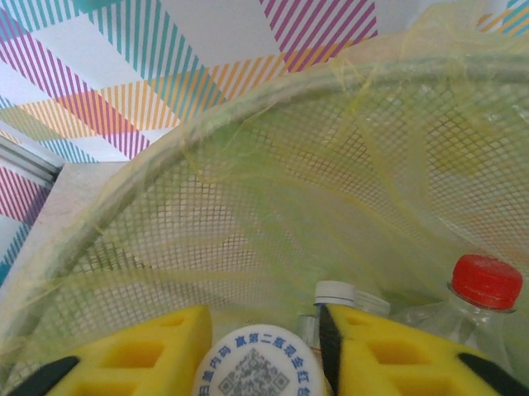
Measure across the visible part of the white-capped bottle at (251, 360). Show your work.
Actual size ≈ 2.5 cm
Edges: (202, 360), (316, 360)
Size in the image = 316 - 202 = 114 px
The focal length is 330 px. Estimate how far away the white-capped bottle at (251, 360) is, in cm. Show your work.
Depth = focal length · actual size / size in the image = 330 · 2.5 / 114 = 7.2 cm
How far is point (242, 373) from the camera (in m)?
0.069
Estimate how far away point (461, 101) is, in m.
0.098
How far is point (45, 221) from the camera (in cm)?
61.1
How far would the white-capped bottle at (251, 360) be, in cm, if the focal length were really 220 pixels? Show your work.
Depth = focal length · actual size / size in the image = 220 · 2.5 / 114 = 4.8 cm
